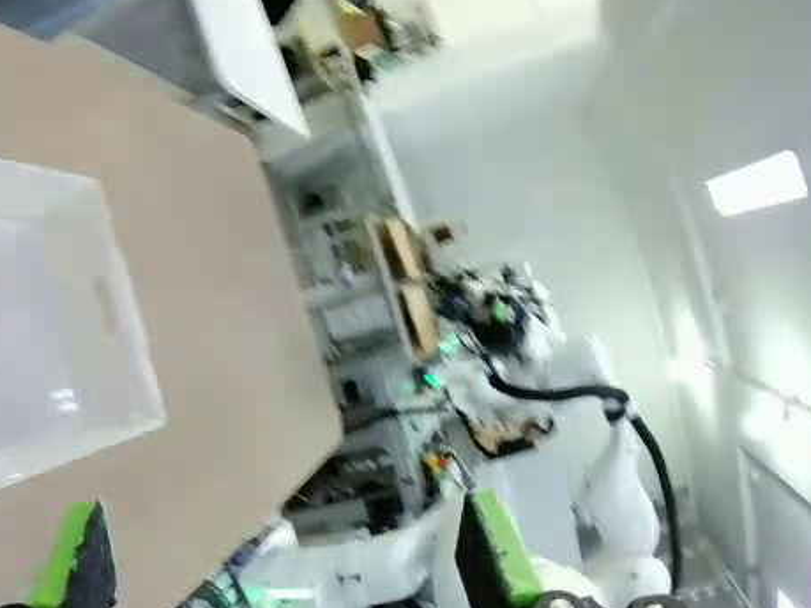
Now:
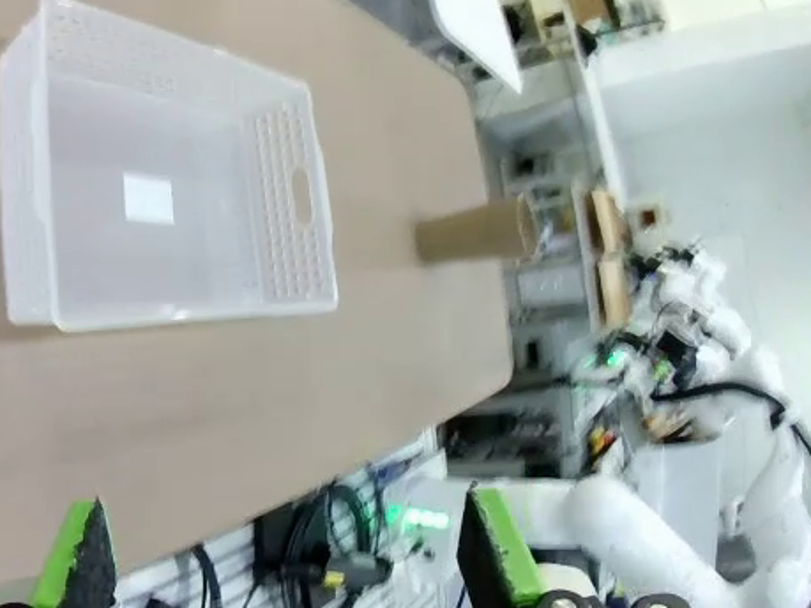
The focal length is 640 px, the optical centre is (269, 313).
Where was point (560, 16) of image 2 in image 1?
[336, 48]
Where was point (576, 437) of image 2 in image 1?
[411, 465]
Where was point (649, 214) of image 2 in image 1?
[443, 232]
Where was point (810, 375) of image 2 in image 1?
[631, 350]
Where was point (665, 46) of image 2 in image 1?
[442, 63]
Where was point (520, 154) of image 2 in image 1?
[306, 189]
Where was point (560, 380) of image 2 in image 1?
[385, 412]
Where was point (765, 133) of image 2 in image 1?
[551, 132]
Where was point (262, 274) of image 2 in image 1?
[76, 394]
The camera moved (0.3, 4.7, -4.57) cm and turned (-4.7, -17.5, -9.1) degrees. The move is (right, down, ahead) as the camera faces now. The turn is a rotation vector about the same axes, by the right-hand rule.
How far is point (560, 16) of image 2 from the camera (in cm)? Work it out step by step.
Match in image 1: (336, 48)
Lens distortion: too large to triangulate
Depth by eye ≈ 338.7 cm
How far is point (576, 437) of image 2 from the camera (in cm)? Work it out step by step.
Match in image 1: (411, 465)
Lens distortion: too large to triangulate
Depth by eye ≈ 248.5 cm
